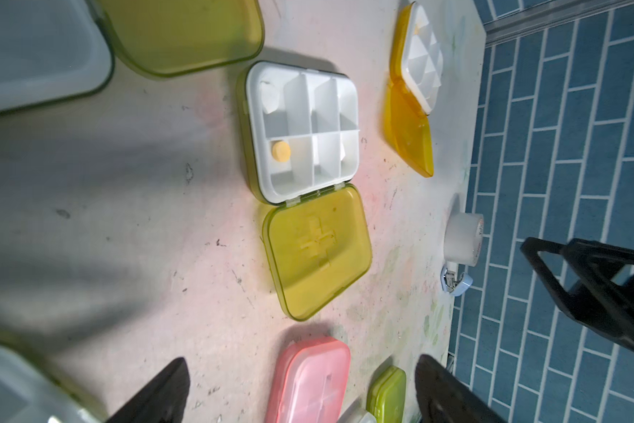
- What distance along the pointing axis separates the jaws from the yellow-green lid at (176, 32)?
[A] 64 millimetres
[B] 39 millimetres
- [A]
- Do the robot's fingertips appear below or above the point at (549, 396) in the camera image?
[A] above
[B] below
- [A]
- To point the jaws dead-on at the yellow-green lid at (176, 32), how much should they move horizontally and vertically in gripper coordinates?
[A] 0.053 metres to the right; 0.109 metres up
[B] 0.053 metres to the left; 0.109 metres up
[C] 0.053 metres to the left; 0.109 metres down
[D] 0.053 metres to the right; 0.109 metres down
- [B]
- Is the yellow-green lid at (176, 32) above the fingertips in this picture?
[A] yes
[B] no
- [A]
